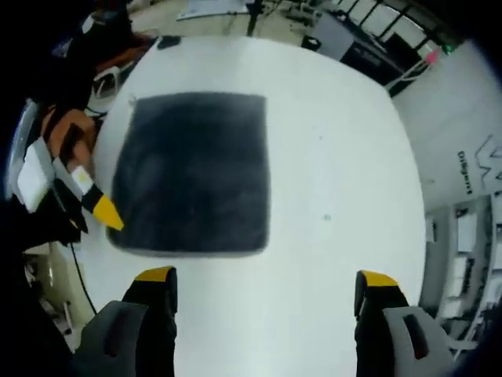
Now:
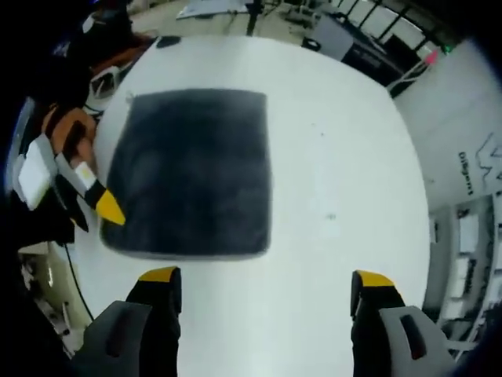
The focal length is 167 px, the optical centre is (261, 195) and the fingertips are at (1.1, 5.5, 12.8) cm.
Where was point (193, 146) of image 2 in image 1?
[196, 150]
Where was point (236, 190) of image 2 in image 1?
[236, 194]
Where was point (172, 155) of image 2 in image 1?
[175, 159]
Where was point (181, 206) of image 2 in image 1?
[185, 208]
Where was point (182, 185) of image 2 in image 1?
[186, 189]
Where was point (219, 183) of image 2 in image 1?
[220, 187]
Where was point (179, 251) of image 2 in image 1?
[180, 249]
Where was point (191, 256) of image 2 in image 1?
[192, 254]
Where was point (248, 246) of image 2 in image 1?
[247, 244]
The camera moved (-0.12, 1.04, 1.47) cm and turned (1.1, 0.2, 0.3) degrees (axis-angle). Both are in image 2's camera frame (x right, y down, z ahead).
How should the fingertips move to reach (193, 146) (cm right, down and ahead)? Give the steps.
Match in image 1: (196, 150)
Lens distortion: small
Without the rotation = (196, 150) rotated by (-1.1, -0.2, -0.3) degrees = (195, 154)
Shift in y = 154 - 146 = 8 px, too small to triangulate
Estimated depth ≈ 28.3 cm
Right of the camera ≈ -12.7 cm
Down from the camera ≈ -9.1 cm
From the fingertips = (right, down, depth) - fingertips = (-12.7, -9.1, 28.3) - (1.1, 5.5, 12.8) = (-13.8, -14.6, 15.5) cm
Between the fingers? no
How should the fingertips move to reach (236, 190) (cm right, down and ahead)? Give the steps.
Match in image 1: (236, 194)
Lens distortion: small
Without the rotation = (236, 194) rotated by (-1.1, -0.2, -0.3) degrees = (235, 197)
Shift in y = 197 - 190 = 7 px, too small to triangulate
Estimated depth ≈ 28.3 cm
Right of the camera = (x - centre x) × depth / focal length = (236 - 261) × 28.3 / 167 = -4.2 cm
Down from the camera = (y - centre y) × depth / focal length = (190 - 195) × 28.3 / 167 = -0.8 cm
From the fingertips = (right, down, depth) - fingertips = (-4.2, -0.8, 28.3) - (1.1, 5.5, 12.8) = (-5.3, -6.3, 15.5) cm
Between the fingers? no
